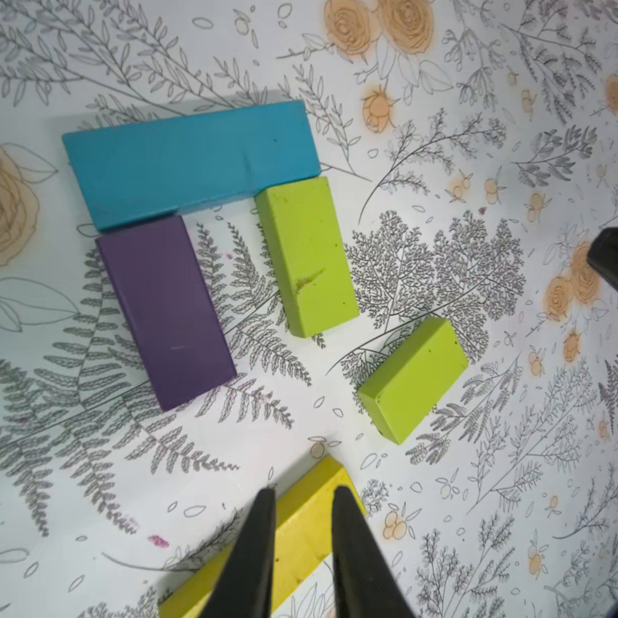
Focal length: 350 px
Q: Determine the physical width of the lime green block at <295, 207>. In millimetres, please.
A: Approx. 31 mm
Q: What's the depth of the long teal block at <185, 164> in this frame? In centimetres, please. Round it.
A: Approx. 12 cm
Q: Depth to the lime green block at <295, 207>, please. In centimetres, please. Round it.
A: Approx. 14 cm
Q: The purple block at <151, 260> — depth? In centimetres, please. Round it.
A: Approx. 12 cm
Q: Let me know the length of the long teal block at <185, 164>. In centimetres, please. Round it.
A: Approx. 9 cm
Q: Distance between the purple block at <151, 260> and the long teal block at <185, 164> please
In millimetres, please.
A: Approx. 35 mm
